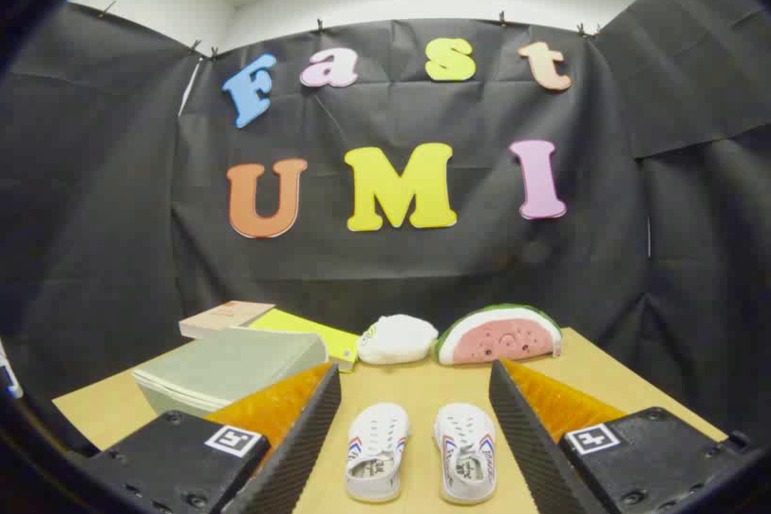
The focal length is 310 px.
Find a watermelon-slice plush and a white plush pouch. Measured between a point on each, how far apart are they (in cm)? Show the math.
Watermelon-slice plush: pixel (500, 333), depth: about 59.7 cm
White plush pouch: pixel (397, 340), depth: about 61.4 cm
Difference in the image plane: about 21.8 cm
Depth difference = 61.4 - 59.7 = 1.7 cm
Total distance = sqrt(difference in the image plane^2 + depth difference^2) = sqrt(21.8^2 + 1.7^2) = 21.9 cm
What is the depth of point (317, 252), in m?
0.925
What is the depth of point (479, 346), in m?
0.600
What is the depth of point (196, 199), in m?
0.907
